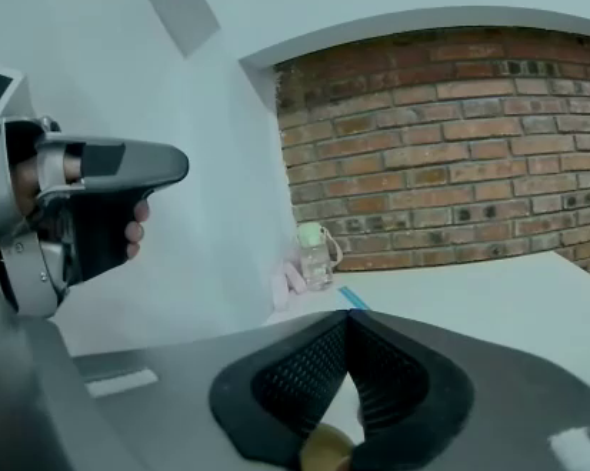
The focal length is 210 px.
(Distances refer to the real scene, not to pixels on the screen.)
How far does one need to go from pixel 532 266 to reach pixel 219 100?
3.017ft

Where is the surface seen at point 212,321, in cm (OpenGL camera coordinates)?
(-16.6, -16.9, -42.4)

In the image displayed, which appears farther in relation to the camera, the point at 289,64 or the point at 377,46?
the point at 289,64

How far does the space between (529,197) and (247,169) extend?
30.81 inches

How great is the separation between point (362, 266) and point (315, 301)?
192 mm

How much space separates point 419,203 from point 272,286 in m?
0.45

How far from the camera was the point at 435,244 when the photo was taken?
526mm

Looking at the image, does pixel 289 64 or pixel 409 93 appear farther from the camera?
pixel 289 64

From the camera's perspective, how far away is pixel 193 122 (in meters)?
0.52

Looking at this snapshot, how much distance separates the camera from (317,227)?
1.868 feet

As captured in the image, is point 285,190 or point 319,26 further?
point 285,190

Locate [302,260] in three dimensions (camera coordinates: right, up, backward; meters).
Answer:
(0.018, -0.067, -0.589)

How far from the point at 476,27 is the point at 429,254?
2.281ft

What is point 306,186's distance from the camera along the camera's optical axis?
0.64 metres

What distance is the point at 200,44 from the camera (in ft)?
1.47

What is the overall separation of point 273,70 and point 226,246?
1.808 ft

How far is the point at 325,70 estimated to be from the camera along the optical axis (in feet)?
1.70

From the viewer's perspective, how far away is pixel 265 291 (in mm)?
561

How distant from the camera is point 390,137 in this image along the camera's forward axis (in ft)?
1.64

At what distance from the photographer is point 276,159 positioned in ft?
2.08

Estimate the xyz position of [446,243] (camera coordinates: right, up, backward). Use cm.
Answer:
(42.1, -3.3, -51.1)
